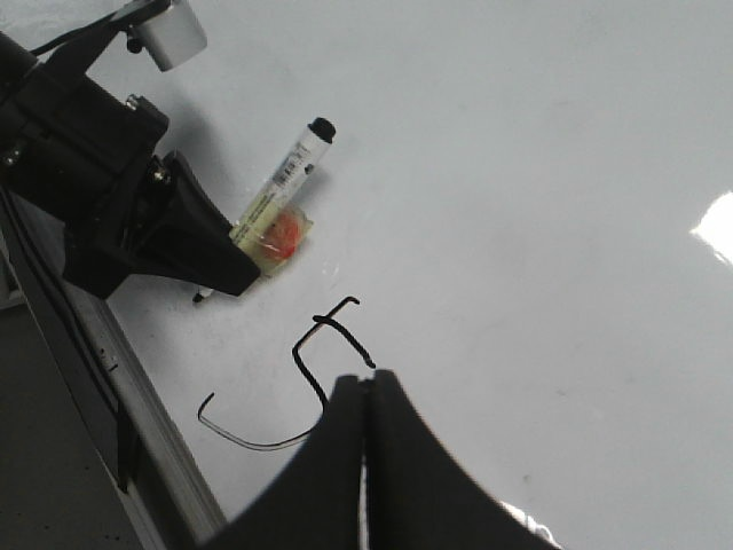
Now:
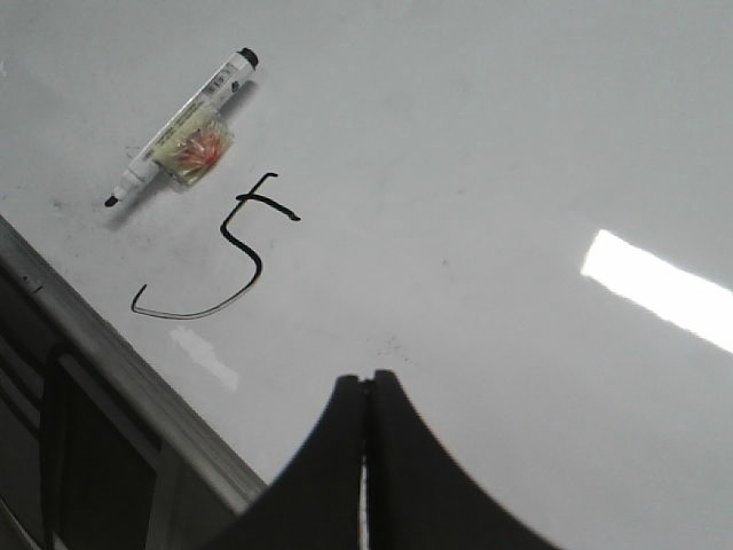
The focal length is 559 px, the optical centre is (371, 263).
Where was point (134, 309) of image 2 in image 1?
[200, 418]
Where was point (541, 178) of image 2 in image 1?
[664, 410]
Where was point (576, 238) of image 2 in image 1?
[688, 507]
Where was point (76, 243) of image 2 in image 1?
[152, 322]
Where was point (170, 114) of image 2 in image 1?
[257, 187]
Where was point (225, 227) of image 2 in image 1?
[297, 350]
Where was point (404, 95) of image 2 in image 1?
[519, 240]
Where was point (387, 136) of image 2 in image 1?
[489, 291]
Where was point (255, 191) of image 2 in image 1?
[333, 316]
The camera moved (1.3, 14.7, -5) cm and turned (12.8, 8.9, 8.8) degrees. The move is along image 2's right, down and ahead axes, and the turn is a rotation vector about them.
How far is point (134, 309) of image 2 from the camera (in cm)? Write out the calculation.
In image 1: (200, 418)
Lens distortion: small
With the camera's turn undone = (200, 418) rotated by (-12.8, -8.9, -8.8) degrees = (117, 616)
Shift in y = 616 - 309 = 307 px
Pixels from centre = 616 - 263 = 353 px
Depth = (focal length × move down - pixels from centre × move ahead) / shift = (559 × 14.7 - 353 × (-5)) / 307 = (8217.3 - (-1765)) / 307 = 9982.3 / 307 = 32.5 cm
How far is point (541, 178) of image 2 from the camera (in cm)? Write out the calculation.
In image 1: (664, 410)
Lens distortion: small
With the camera's turn undone = (664, 410) rotated by (-12.8, -8.9, -8.8) degrees = (606, 495)
Shift in y = 495 - 178 = 317 px
Pixels from centre = 495 - 263 = 232 px
Depth = (focal length × move down - pixels from centre × move ahead) / shift = (559 × 14.7 - 232 × (-5)) / 317 = (8217.3 - (-1160)) / 317 = 9377.3 / 317 = 29.6 cm
